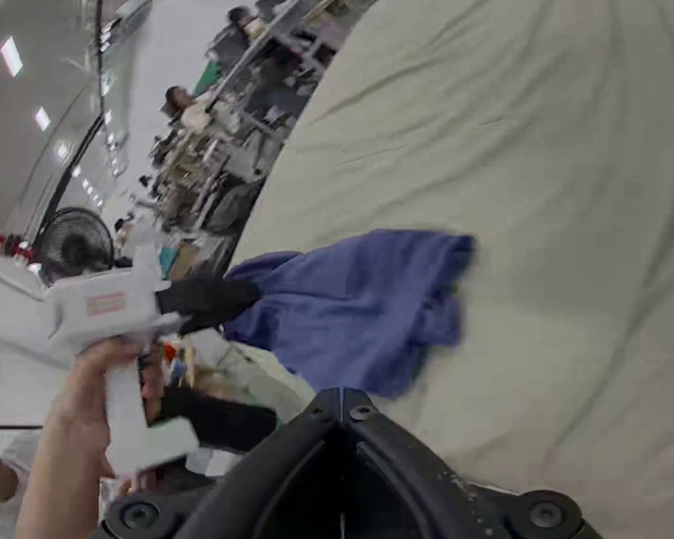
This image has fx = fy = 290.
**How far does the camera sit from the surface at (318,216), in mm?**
approx. 532 millimetres

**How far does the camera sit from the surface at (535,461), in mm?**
approx. 160 millimetres

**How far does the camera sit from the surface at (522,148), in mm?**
approx. 268 millimetres

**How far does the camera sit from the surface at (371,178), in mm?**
approx. 449 millimetres

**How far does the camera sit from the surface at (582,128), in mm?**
approx. 215 millimetres

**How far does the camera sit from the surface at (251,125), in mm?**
approx. 2135 millimetres

